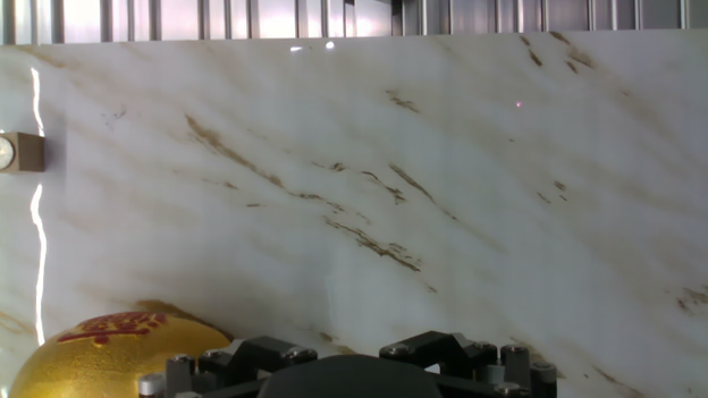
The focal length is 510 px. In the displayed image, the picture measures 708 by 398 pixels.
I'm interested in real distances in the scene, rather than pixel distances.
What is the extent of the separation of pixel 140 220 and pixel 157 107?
9.5 cm

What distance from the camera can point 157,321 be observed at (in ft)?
1.185

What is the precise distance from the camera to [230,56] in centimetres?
42.5

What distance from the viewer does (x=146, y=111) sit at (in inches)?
16.72

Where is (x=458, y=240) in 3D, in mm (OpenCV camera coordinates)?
(88, 35, 427)

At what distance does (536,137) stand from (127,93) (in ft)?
1.115

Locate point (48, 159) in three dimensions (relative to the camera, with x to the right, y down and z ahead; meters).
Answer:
(-0.251, -0.033, 0.424)

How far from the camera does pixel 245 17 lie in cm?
42.8

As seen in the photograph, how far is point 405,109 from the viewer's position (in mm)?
426

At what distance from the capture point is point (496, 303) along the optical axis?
1.402ft

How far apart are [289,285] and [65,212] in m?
0.193

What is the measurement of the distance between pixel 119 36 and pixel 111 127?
2.98 inches

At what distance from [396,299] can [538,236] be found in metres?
0.129

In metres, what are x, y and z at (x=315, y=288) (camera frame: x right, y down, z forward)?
(-0.032, 0.075, 0.427)

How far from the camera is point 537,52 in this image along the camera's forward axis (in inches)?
16.79

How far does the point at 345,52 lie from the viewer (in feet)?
1.398

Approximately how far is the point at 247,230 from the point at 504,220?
0.701 ft

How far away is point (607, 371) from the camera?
1.403 feet
